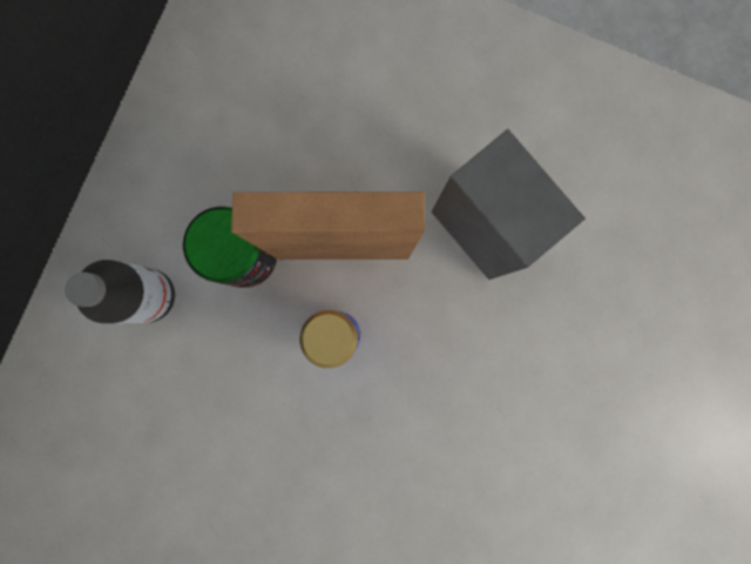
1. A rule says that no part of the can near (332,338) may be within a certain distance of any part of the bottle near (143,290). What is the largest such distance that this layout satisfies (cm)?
16.2
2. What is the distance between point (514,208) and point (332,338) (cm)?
19.6
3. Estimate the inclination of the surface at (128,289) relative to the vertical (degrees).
31
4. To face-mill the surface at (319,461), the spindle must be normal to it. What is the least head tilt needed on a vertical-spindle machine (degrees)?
0
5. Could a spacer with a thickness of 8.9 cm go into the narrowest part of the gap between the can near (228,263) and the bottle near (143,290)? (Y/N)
N
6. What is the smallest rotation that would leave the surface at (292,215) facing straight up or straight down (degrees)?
0
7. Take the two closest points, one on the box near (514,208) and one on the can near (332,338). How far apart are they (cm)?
14.5
